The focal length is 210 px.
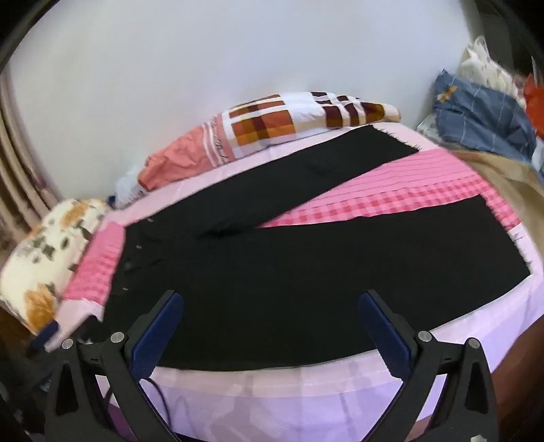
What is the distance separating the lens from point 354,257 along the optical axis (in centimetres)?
24.7

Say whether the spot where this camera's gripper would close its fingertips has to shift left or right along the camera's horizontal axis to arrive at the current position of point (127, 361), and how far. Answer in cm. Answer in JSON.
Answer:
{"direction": "left", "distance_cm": 5.4}

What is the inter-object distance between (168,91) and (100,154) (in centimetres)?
40.6

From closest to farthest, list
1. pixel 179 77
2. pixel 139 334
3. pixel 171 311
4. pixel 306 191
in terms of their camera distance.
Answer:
pixel 139 334 → pixel 171 311 → pixel 306 191 → pixel 179 77

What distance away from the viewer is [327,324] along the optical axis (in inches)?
7.89

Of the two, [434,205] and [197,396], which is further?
[434,205]

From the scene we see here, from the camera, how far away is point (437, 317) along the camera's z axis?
0.529 feet

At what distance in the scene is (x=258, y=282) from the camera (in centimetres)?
26.2

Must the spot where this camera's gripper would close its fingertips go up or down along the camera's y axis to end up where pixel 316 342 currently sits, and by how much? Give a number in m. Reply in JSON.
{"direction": "down", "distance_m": 0.079}

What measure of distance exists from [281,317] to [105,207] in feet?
2.52

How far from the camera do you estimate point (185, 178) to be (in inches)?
22.96

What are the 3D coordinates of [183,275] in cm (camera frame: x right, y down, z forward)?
(-13.4, 7.0, 29.4)

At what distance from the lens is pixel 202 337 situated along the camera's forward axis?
22.2 cm

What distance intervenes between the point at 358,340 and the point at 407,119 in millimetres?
834

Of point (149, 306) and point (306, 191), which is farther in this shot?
point (306, 191)

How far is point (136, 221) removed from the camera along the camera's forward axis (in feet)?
1.51

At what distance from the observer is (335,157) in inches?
16.88

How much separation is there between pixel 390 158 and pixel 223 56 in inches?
21.99

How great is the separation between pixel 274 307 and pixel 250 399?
0.11 metres

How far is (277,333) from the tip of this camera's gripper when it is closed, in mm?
109

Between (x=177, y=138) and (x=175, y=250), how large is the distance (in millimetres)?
446

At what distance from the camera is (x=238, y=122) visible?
0.51 m

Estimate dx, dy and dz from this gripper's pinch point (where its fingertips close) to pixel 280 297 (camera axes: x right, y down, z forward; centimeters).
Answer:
(1.0, 4.3, 11.0)

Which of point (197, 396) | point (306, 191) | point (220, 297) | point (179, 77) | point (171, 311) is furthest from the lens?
point (179, 77)

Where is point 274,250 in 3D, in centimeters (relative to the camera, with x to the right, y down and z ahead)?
(0.5, 2.8, 29.0)

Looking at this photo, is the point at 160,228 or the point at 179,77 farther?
the point at 179,77

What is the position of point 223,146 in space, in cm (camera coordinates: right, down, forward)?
(-13.0, -22.7, 52.6)
